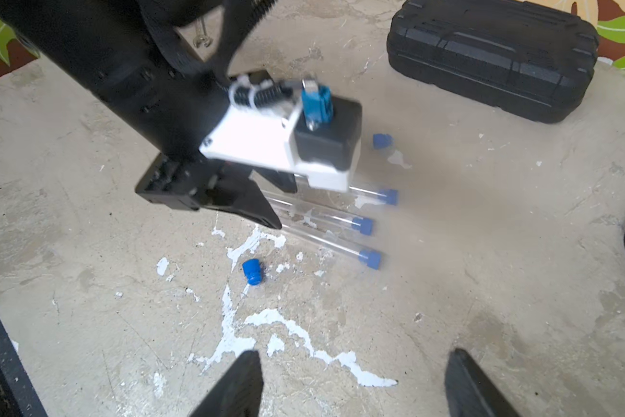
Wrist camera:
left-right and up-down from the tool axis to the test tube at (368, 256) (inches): 0.6 right, 4.5 down
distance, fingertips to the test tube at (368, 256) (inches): 8.9
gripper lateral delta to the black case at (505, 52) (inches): 7.0 right
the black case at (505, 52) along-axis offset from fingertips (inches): 13.6
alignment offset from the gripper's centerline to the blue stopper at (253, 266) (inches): 3.8 left, 4.6 down
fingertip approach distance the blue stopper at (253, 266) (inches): 7.1
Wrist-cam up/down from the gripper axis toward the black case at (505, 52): up
